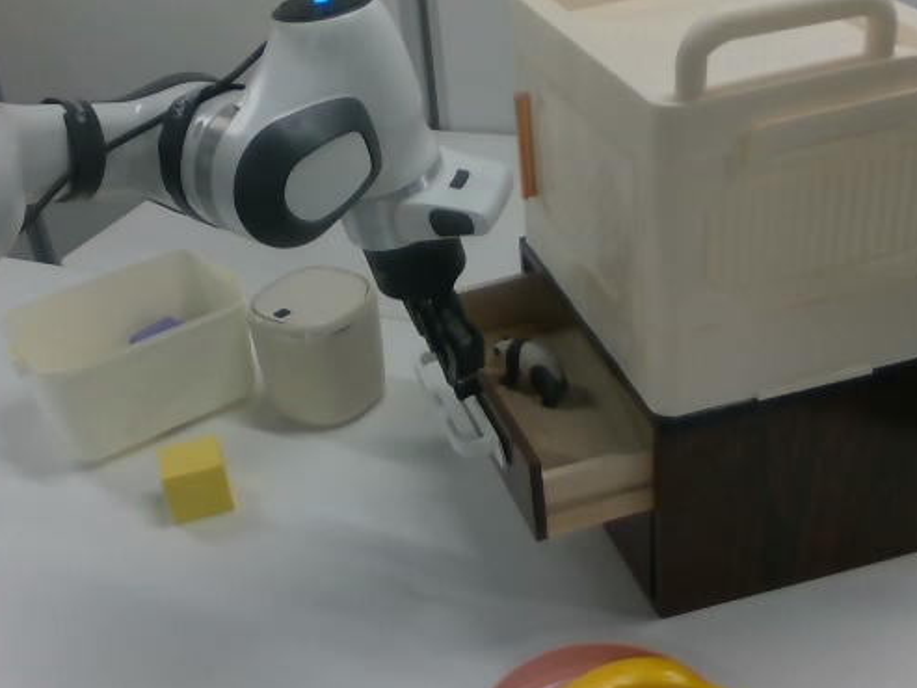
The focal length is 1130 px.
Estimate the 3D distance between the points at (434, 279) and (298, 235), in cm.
14.8
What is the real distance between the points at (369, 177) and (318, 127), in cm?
5.2
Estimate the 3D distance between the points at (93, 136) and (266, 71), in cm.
12.3
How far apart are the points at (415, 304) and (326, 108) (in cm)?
23.0
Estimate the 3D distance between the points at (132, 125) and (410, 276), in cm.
22.7
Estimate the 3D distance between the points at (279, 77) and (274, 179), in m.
0.069
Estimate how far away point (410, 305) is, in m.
0.914
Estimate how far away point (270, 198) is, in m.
0.713
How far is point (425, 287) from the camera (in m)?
0.855
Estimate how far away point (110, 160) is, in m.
0.760
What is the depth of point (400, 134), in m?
0.773
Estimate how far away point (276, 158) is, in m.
0.705
